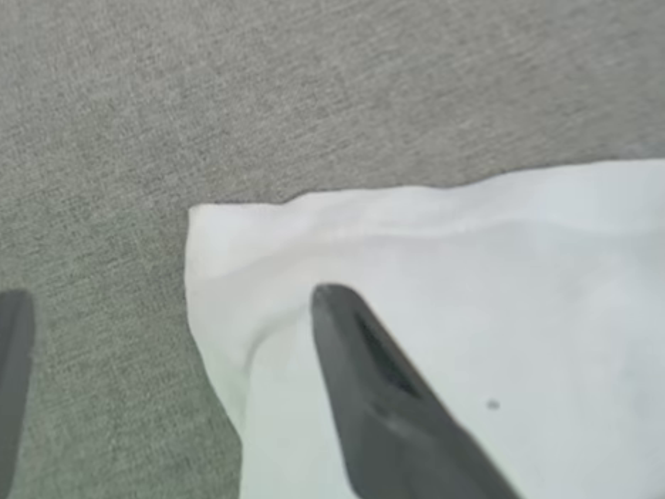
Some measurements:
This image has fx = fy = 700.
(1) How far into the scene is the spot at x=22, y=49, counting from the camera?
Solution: 19.1 centimeters
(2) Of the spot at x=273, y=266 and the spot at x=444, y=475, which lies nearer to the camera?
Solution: The spot at x=444, y=475
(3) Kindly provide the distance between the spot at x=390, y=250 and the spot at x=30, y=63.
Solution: 11.5 centimeters
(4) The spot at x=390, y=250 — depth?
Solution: 18.0 centimeters
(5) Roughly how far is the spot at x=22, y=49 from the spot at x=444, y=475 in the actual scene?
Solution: 17.5 centimeters
